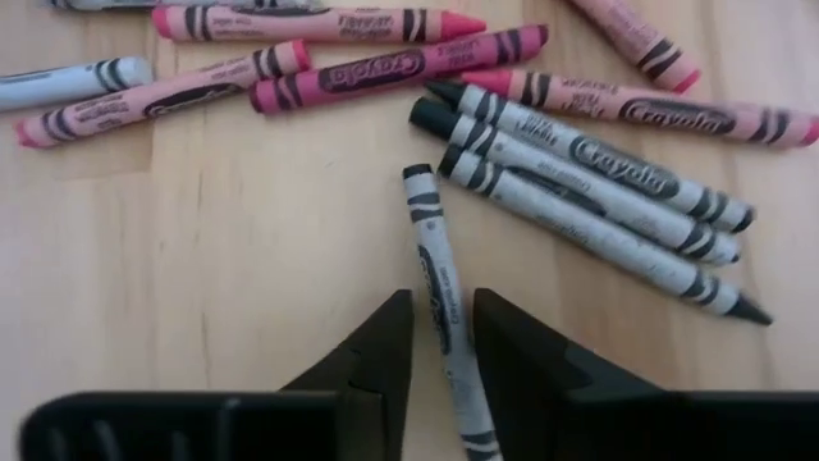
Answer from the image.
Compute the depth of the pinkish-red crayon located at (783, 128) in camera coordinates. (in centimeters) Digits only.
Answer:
10.5
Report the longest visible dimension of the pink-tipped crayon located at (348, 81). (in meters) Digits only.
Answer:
0.079
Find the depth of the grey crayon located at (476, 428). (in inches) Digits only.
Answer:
4.0
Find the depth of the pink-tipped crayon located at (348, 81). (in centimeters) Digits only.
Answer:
10.8
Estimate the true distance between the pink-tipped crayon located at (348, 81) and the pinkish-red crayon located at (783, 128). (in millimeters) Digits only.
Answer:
112
